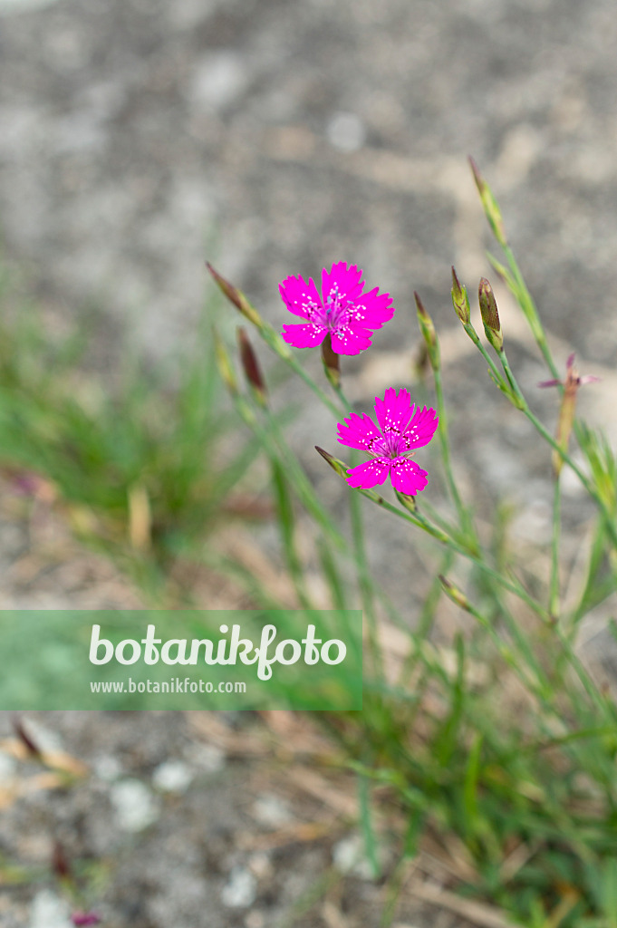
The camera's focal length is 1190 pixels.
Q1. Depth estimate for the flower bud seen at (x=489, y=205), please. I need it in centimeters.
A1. 19.7

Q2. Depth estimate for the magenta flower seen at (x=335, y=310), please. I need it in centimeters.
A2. 17.7

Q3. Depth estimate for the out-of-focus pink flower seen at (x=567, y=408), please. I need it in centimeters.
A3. 19.9

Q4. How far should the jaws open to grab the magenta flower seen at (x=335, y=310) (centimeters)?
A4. 1.6

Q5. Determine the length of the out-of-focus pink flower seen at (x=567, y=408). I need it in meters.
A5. 0.020

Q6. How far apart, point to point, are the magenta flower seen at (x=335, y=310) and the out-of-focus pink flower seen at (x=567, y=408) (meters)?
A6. 0.047

